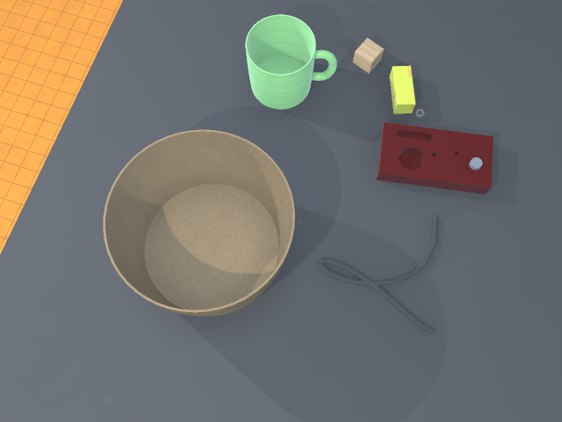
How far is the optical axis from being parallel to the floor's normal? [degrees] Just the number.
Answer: 19
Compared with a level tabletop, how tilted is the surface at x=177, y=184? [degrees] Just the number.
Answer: 80
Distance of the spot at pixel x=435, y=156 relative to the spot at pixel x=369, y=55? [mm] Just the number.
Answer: 156
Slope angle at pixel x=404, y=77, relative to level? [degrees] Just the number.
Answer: 0
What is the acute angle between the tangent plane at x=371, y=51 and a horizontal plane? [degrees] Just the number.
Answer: 0
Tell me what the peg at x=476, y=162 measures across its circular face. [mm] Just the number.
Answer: 14
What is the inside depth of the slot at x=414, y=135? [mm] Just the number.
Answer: 7
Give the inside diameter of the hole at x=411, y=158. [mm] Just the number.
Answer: 30
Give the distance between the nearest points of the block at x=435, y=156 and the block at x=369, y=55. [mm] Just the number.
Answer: 82
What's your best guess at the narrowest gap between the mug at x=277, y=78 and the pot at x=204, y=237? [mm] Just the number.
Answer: 99
